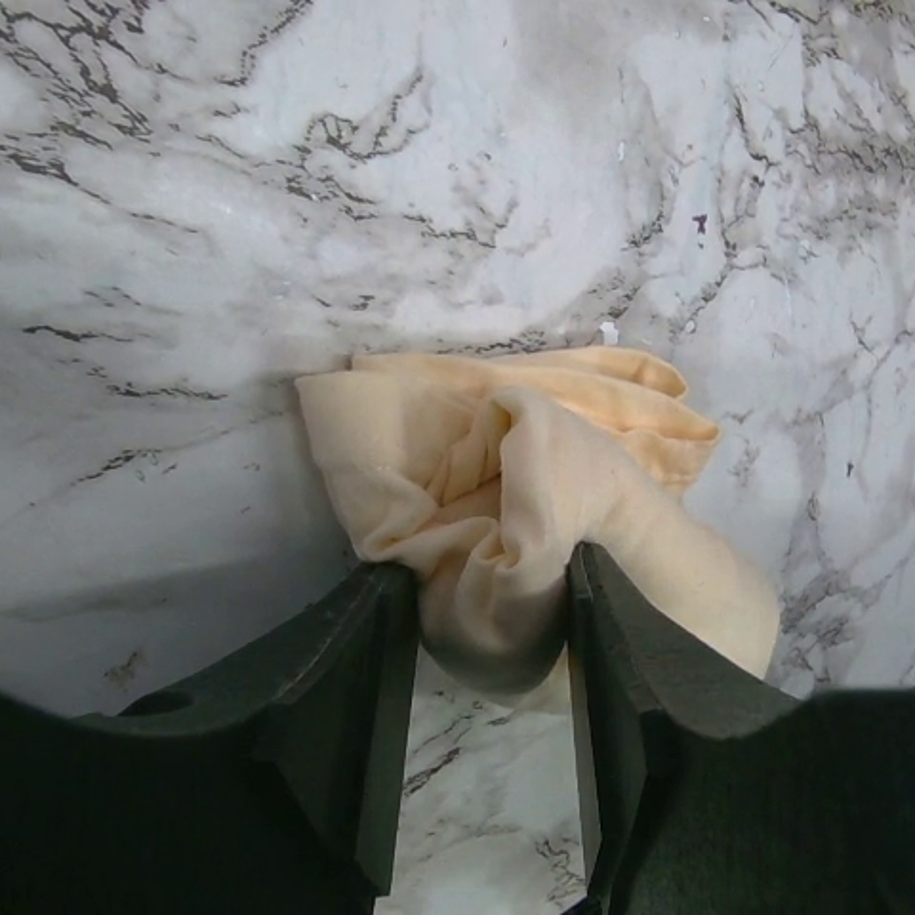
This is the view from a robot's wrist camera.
### Is the closest approach of the TCP's axis to the cloth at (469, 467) within 0.009 metres?
no

### In gripper-forward terms, how far away is the cloth from the tips?
about 0.008 metres

